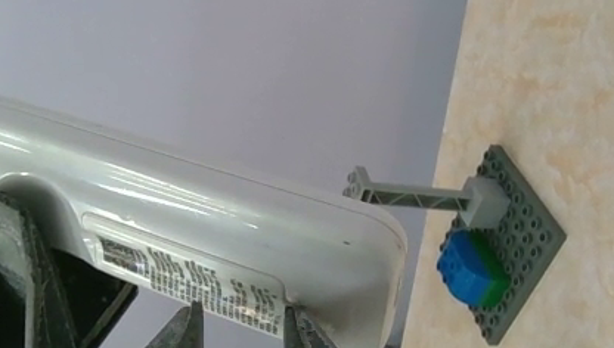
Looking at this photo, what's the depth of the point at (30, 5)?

About 62.2 centimeters from the camera.

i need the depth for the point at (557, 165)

About 51.8 centimeters from the camera.

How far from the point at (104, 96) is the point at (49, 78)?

Somewhere around 5.6 centimeters.

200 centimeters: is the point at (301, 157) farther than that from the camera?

Nope.

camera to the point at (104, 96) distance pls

Somewhere near 65.6 centimeters.

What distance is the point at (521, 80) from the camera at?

Its depth is about 57.5 centimeters.

